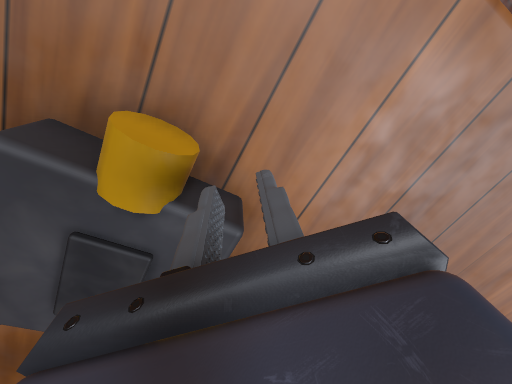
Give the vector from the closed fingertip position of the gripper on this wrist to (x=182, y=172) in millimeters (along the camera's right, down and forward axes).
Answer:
(-40, -13, 0)

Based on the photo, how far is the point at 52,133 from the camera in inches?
6.38

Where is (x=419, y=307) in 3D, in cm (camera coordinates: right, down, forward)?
(3.1, 2.2, 4.2)

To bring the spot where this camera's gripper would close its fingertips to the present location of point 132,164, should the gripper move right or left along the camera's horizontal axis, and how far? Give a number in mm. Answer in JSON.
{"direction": "left", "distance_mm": 64}

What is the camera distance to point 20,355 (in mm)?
325

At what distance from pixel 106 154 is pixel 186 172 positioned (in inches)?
1.95

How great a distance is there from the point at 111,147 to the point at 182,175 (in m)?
0.045

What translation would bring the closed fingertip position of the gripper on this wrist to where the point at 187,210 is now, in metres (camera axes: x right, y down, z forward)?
(-0.041, 0.015, 0.013)

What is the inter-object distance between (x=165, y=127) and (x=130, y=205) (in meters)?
0.064

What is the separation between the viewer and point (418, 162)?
0.737 ft

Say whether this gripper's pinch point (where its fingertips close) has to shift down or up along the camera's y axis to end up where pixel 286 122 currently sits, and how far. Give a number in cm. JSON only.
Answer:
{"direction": "up", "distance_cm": 6.0}

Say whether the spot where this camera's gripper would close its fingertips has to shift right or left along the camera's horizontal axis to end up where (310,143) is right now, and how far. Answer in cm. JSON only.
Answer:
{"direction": "right", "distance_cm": 6.2}

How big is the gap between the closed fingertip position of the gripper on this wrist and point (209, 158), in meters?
0.065

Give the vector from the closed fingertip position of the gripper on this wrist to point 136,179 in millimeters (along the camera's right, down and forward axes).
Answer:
(-64, -7, -15)

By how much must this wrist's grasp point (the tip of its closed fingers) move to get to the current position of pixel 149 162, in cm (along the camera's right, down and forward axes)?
(-5.4, -1.7, -2.0)

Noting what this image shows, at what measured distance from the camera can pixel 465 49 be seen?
17.8 centimetres

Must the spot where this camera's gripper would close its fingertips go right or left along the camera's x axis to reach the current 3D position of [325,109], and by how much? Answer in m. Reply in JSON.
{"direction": "right", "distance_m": 0.072}

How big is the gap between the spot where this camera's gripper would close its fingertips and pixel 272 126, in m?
0.074

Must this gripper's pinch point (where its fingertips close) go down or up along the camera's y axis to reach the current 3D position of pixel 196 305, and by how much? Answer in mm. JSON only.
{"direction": "down", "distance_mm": 31}

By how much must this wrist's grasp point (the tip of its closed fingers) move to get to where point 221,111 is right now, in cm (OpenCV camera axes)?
(-1.7, -6.7, 3.0)
